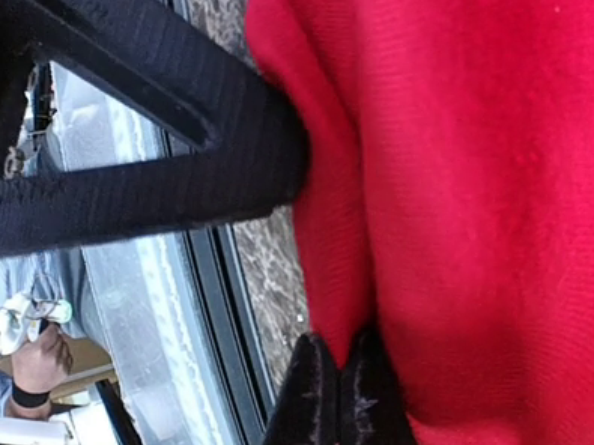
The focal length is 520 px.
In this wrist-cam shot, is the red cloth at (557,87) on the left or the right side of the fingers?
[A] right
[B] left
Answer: A
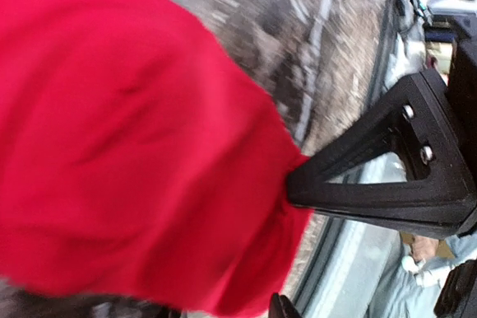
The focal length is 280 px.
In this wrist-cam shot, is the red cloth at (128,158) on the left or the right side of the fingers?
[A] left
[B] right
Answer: A
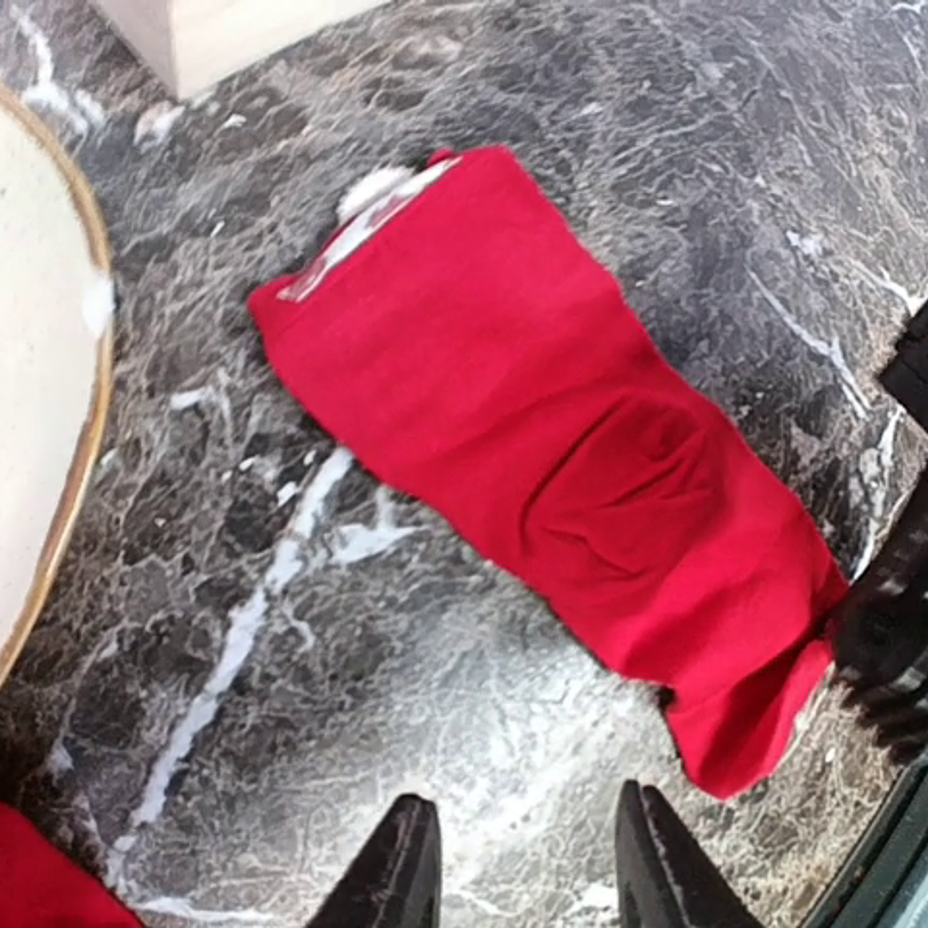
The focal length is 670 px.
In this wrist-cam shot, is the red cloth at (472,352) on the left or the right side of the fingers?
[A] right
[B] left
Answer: B
